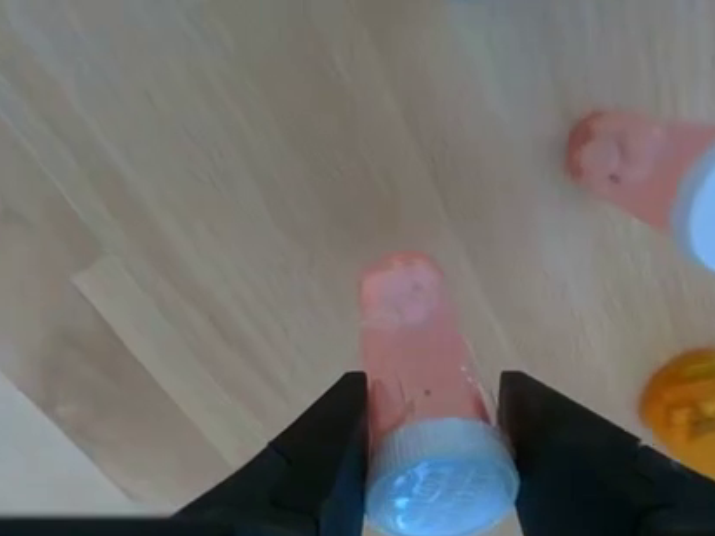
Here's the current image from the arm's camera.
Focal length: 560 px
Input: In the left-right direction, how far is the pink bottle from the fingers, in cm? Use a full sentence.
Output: Taken left-right from the claw, the pink bottle is located 0.3 centimetres left.
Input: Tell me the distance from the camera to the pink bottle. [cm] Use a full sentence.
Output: The depth of the pink bottle is 9.2 centimetres.
